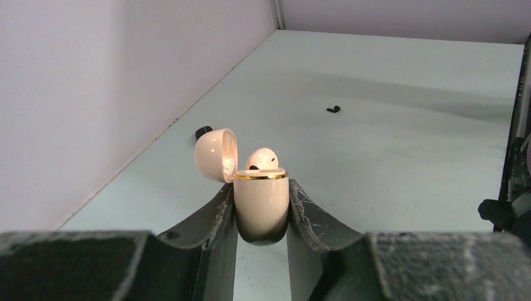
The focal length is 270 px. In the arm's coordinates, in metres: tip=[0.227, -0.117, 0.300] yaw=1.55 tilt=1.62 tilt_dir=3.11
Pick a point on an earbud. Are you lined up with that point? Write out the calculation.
Earbud: pixel (262, 160)
Where the gripper would land if lowered vertically: (264, 185)
Offset right in the picture ≈ 0.005 m
Offset up in the picture ≈ -0.006 m (measured parallel to the ground, though from here the point appears above the landing spot)
Picture right, in the arm's axes = (cos(yaw), sin(yaw)) = (cos(1.55), sin(1.55)) = (0.021, 1.000)
Picture up, in the arm's axes = (-sin(yaw), cos(yaw)) = (-1.000, 0.021)
Move = offset right · picture right + offset up · picture up = 0.005 · (0.021, 1.000) + (-0.006) · (-1.000, 0.021) = (0.006, 0.005) m
New position = tip + move = (0.227, -0.117) + (0.006, 0.005) = (0.233, -0.112) m
Length of the move = √(0.006² + 0.005²) = 0.008 m
Lined up (within 0.02 m)? 0.008 < 0.02, so yes
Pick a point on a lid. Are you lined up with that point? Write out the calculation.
Lid: pixel (216, 147)
Where the gripper would land if lowered vertically: (264, 185)
Offset right in the picture ≈ -0.007 m
Offset up in the picture ≈ -0.016 m (measured parallel to the ground, though from here the point appears above the landing spot)
Picture right, in the arm's axes = (cos(yaw), sin(yaw)) = (cos(1.55), sin(1.55)) = (0.021, 1.000)
Picture up, in the arm's axes = (-sin(yaw), cos(yaw)) = (-1.000, 0.021)
Move = offset right · picture right + offset up · picture up = -0.007 · (0.021, 1.000) + (-0.016) · (-1.000, 0.021) = (0.016, -0.007) m
New position = tip + move = (0.227, -0.117) + (0.016, -0.007) = (0.243, -0.124) m
Length of the move = √(0.016² + (-0.007)²) = 0.017 m
Lined up (within 0.02 m)? 0.017 < 0.02, so yes
